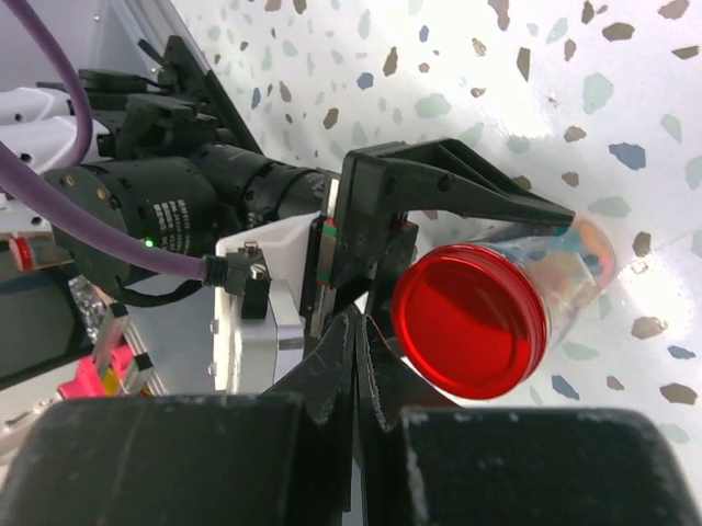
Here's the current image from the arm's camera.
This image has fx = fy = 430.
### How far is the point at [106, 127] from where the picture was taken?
24.4 centimeters.

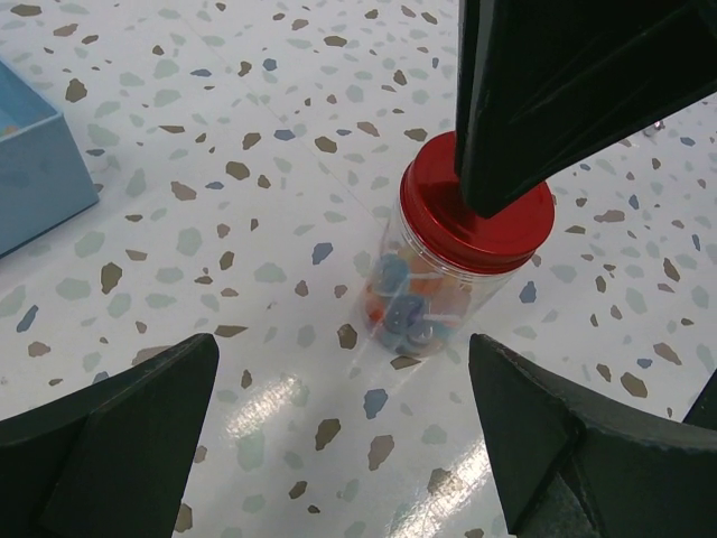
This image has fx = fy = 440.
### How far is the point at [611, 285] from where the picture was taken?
32.0 centimeters.

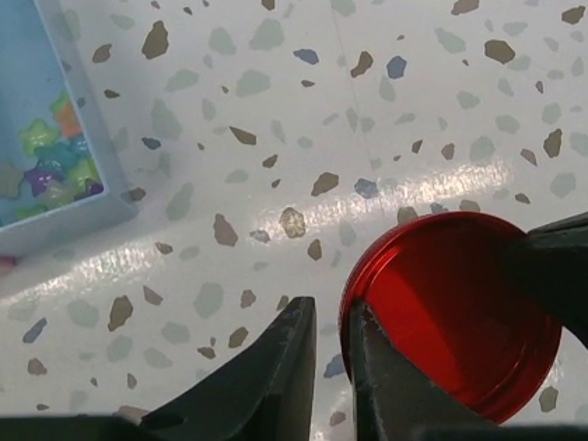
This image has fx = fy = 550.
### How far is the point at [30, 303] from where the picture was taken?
32.3 centimeters.

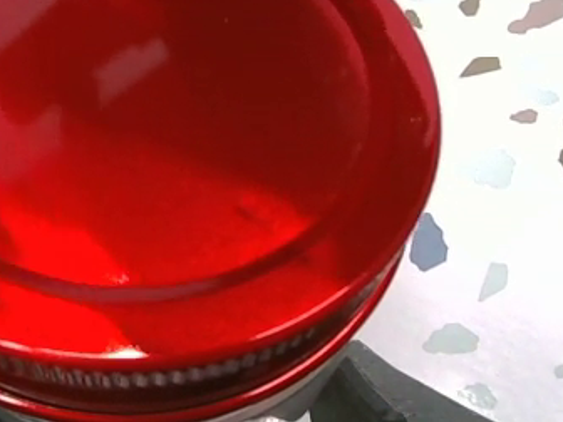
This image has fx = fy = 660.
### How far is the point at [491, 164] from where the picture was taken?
22.2 centimeters.

